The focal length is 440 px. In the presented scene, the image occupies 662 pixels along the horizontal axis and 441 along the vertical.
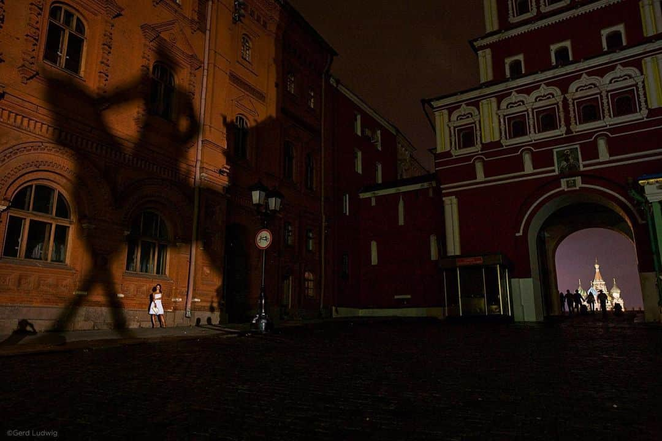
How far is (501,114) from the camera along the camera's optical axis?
2406 centimetres

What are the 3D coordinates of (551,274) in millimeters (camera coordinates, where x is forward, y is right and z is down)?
(29156, 14721, 3624)

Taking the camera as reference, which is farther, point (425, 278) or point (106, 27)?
point (425, 278)

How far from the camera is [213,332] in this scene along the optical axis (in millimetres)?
12477

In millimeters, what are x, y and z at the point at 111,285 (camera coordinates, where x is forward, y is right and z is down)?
(13172, -6632, 1970)

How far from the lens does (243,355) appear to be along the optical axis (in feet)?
23.2

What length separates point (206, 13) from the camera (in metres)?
18.5

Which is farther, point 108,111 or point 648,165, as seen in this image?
point 648,165

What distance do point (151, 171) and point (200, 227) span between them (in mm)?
2682

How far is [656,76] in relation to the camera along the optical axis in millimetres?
20344

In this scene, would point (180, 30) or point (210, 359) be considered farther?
point (180, 30)

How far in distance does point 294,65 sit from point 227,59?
6.06 metres

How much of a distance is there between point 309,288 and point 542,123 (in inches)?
596

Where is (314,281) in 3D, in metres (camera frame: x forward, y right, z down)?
(24.20, -0.90, 3.38)

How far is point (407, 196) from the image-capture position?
29.0 meters

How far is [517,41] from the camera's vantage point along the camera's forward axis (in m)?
25.4

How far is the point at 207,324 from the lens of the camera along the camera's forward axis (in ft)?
52.1

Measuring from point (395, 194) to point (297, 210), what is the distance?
28.9 ft

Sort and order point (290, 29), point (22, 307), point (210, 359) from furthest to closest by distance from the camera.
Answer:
1. point (290, 29)
2. point (22, 307)
3. point (210, 359)

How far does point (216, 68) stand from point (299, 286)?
11.2 meters

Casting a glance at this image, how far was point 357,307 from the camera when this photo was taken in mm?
28219

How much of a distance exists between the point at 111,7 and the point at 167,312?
1031 centimetres

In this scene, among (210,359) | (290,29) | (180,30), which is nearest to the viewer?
(210,359)
